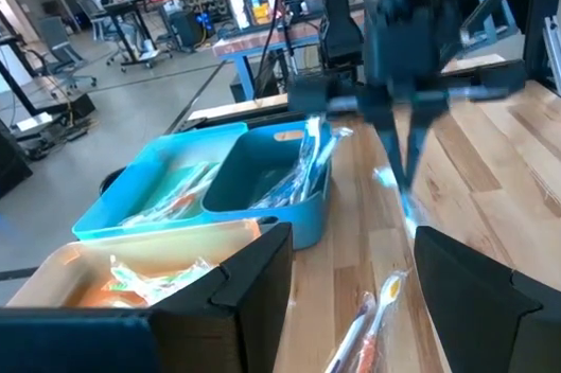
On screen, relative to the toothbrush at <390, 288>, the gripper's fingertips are higher.
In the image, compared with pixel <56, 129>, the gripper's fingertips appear lower.
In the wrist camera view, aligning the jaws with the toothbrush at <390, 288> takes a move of 5.7 cm right and 15.9 cm down.
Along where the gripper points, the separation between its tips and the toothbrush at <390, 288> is 19.2 cm.
